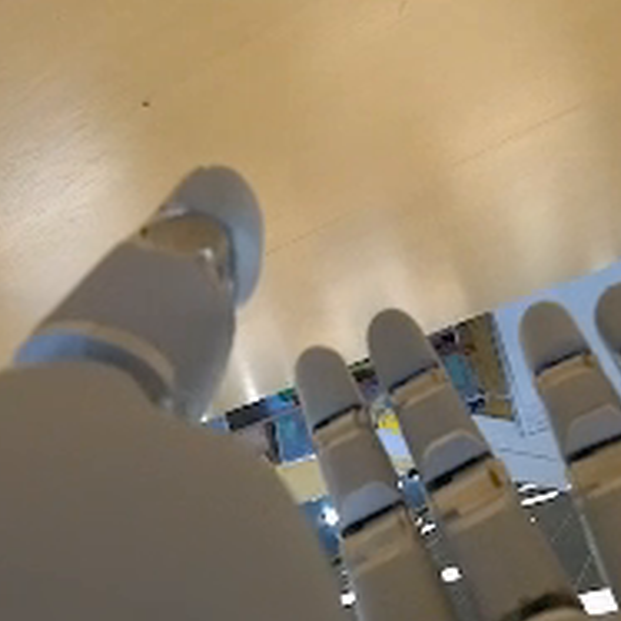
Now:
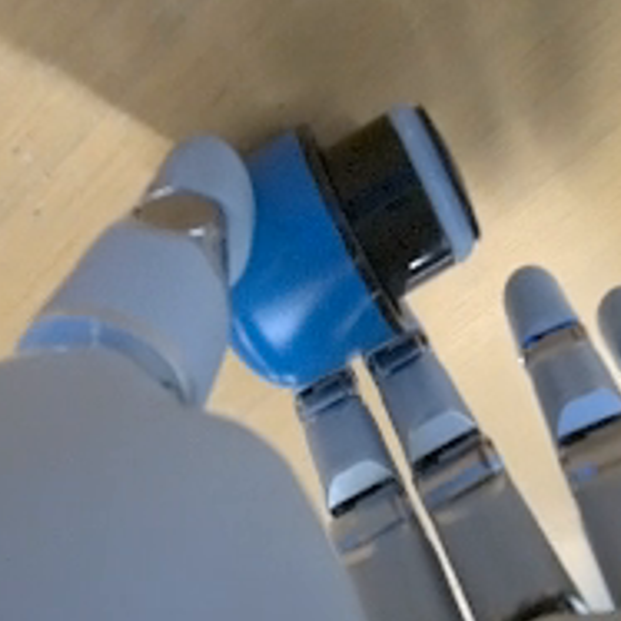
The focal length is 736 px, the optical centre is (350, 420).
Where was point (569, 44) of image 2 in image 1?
out of view
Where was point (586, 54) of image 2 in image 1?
out of view
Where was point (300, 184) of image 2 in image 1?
out of view
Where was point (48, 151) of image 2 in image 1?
out of view
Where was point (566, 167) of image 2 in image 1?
out of view
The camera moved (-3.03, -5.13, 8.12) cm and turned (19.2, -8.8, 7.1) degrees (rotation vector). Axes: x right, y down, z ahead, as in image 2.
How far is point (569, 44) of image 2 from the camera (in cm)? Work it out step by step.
Match in image 1: out of view, so can't triangulate
Depth by eye ≈ 16.3 cm
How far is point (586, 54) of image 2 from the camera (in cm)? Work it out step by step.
Match in image 1: out of view, so can't triangulate
Depth by eye ≈ 16.7 cm
